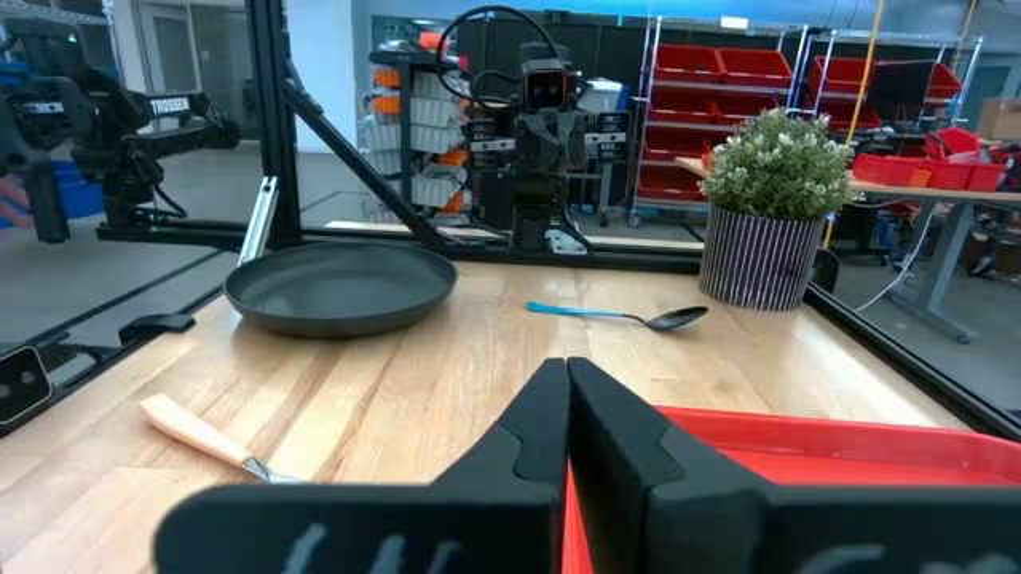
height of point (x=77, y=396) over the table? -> 0.00 m
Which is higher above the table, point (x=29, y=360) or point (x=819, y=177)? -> Point (x=819, y=177)
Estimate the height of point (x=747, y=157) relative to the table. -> 0.17 m
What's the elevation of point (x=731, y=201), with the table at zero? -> 0.12 m
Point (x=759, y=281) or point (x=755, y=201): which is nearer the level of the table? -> Point (x=759, y=281)
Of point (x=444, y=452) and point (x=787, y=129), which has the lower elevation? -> Point (x=444, y=452)
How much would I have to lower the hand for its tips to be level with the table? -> 0.18 m
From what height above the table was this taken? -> 0.24 m
